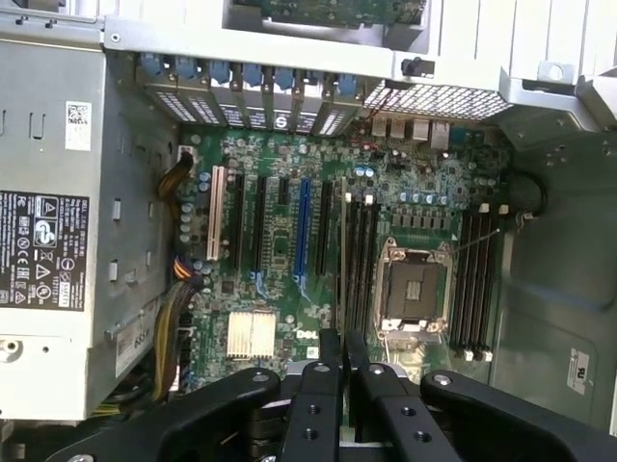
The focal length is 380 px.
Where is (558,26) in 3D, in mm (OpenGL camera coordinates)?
(269, 224, -402)

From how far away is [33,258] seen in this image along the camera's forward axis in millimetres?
208

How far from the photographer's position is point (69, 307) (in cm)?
21.2

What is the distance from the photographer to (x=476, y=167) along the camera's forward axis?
1.252 feet

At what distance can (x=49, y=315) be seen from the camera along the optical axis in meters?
0.211

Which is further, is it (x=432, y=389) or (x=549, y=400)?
(x=549, y=400)

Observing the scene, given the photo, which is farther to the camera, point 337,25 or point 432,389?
point 337,25

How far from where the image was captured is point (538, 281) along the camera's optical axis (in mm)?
341

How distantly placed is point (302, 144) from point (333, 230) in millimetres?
88

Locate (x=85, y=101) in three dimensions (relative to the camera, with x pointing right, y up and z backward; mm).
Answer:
(-122, 74, -206)

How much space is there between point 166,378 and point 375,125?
282 millimetres

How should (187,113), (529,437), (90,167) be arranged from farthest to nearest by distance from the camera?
(187,113)
(90,167)
(529,437)

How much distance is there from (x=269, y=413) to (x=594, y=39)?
512 millimetres

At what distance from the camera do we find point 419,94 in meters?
0.253

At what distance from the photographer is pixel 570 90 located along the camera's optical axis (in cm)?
24.4

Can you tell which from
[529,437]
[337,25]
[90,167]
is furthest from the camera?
[337,25]

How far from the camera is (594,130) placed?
0.247 metres

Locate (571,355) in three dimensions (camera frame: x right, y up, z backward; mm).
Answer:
(209, -96, -298)

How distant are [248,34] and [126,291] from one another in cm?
18.6

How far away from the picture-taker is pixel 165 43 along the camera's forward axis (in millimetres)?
203

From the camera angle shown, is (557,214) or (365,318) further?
(365,318)

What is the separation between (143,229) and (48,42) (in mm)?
132

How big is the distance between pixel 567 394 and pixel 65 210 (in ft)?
1.248
